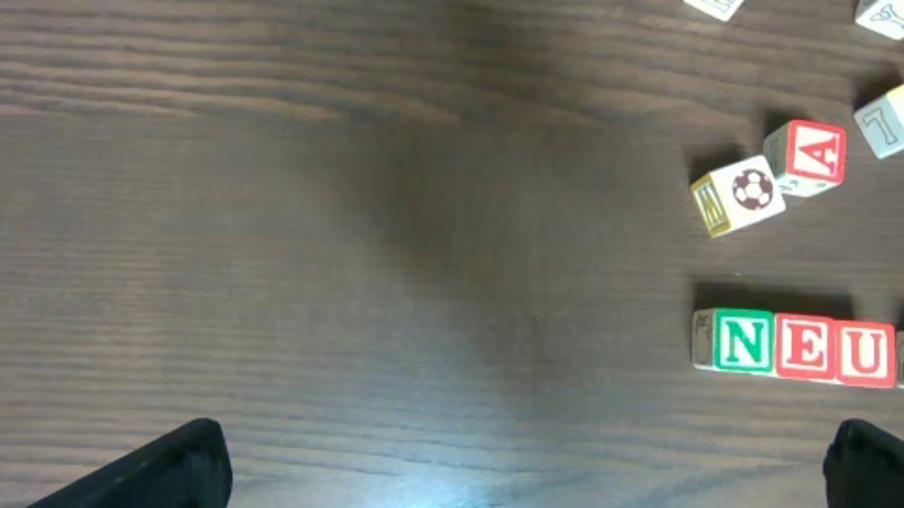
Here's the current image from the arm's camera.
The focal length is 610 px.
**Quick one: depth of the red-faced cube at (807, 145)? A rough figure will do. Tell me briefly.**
It's about 0.31 metres away.

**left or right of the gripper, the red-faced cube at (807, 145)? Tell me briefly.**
The answer is right.

